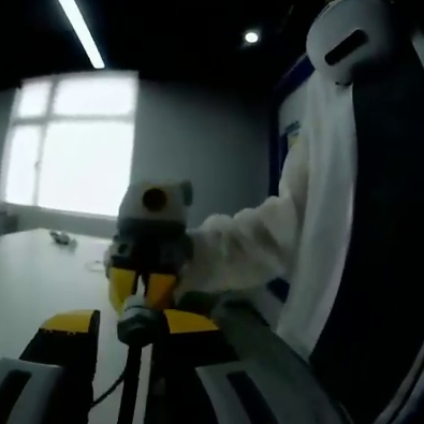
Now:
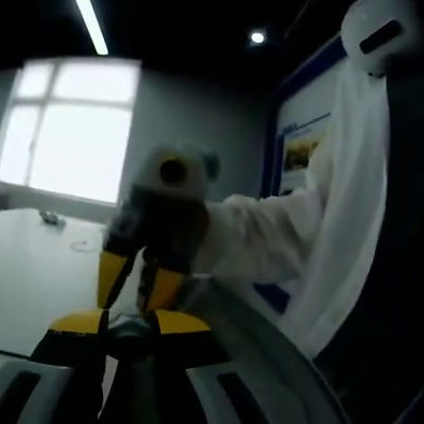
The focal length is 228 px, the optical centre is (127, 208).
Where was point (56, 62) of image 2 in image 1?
[53, 80]
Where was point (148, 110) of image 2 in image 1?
[150, 121]
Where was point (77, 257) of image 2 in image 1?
[92, 277]
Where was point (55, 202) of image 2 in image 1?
[65, 220]
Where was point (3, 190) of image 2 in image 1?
[12, 211]
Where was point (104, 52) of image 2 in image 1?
[100, 65]
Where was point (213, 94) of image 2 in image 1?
[212, 99]
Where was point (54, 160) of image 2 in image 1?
[60, 178]
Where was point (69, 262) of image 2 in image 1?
[83, 284]
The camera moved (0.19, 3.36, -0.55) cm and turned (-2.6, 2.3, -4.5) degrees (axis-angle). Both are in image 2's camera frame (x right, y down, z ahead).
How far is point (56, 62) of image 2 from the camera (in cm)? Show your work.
Match in image 1: (53, 80)
Lens distortion: too large to triangulate
Estimated depth ≈ 239.5 cm
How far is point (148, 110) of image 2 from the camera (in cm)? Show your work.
Match in image 1: (150, 121)
Lens distortion: too large to triangulate
Estimated depth ≈ 232.2 cm
